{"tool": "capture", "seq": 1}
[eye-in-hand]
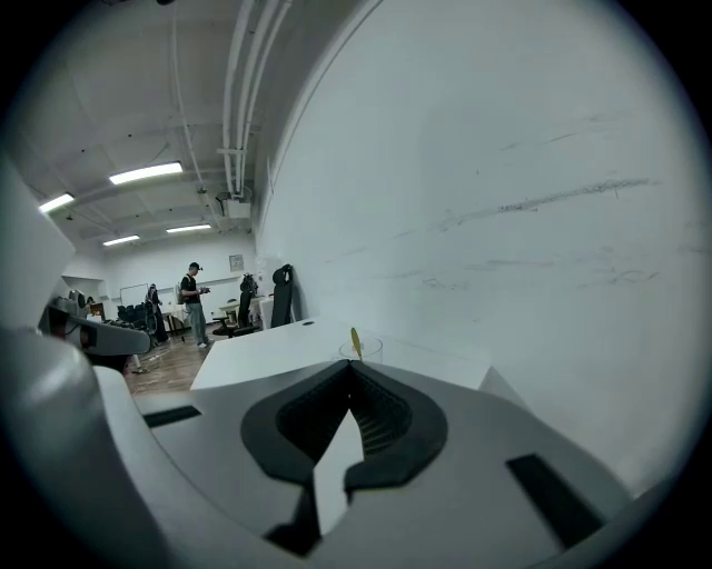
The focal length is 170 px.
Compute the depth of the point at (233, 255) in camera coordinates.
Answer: ~490.4 centimeters
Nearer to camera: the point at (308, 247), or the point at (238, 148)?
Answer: the point at (308, 247)
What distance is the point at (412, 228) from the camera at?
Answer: ~41.1 centimeters
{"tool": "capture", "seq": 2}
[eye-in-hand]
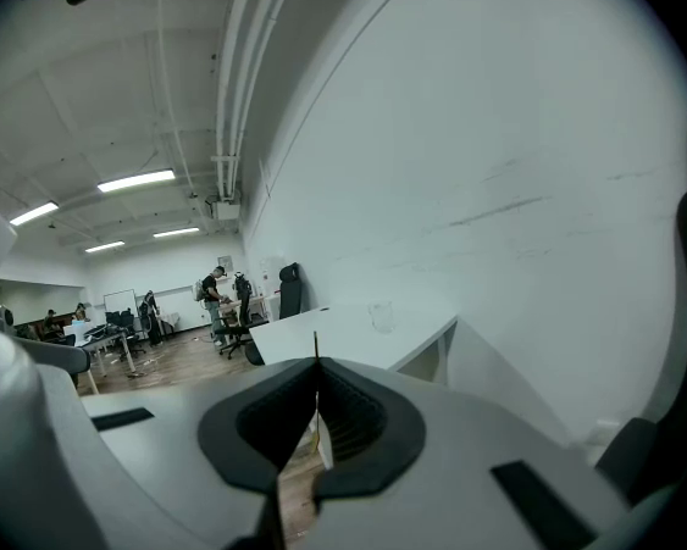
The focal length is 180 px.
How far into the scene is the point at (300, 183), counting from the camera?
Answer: ~141.6 centimeters
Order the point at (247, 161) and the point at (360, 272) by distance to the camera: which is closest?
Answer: the point at (360, 272)
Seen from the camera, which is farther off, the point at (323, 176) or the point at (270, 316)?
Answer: the point at (270, 316)
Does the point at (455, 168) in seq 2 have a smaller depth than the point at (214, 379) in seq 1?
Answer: no
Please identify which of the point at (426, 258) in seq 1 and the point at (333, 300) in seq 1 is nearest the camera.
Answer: the point at (426, 258) in seq 1
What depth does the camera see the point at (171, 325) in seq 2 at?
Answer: ~412.6 centimeters
